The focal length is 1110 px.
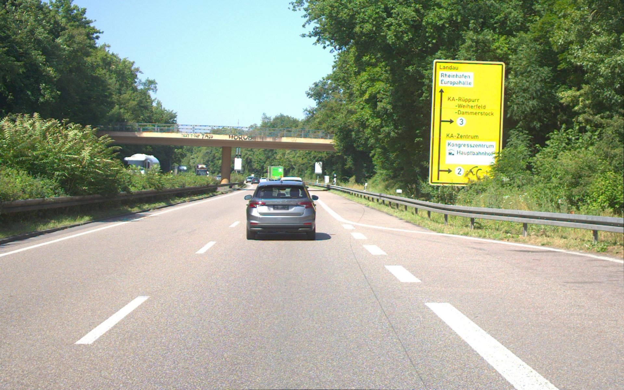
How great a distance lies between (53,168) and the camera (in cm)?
3502

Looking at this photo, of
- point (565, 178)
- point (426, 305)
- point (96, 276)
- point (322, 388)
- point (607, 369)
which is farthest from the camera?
point (565, 178)

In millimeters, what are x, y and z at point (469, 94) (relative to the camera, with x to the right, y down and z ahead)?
(6753, -4080, 47137)

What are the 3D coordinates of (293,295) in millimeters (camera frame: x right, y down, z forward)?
(-211, 1346, 14446)

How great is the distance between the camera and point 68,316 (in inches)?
475

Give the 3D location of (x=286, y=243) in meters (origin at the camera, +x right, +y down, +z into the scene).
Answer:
(-0.53, 1.20, 25.31)

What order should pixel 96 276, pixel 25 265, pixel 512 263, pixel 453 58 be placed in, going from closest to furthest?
pixel 96 276 → pixel 25 265 → pixel 512 263 → pixel 453 58

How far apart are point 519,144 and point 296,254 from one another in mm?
29155

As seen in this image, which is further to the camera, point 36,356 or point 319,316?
point 319,316

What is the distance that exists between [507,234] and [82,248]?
1145cm

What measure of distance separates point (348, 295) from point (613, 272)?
19.9 feet

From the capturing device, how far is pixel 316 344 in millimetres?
10232

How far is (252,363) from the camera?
9.11 m

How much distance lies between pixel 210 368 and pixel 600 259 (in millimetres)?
13642

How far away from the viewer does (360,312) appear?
1277 centimetres

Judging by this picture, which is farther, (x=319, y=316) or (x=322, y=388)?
(x=319, y=316)

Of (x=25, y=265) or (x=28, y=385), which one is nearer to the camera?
(x=28, y=385)

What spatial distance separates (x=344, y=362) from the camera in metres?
9.24

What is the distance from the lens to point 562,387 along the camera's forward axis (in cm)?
823

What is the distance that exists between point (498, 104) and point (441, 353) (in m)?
38.3

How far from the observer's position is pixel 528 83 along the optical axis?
47.6 metres

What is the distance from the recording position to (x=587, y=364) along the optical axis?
927cm

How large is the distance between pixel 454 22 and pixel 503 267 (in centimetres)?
3261
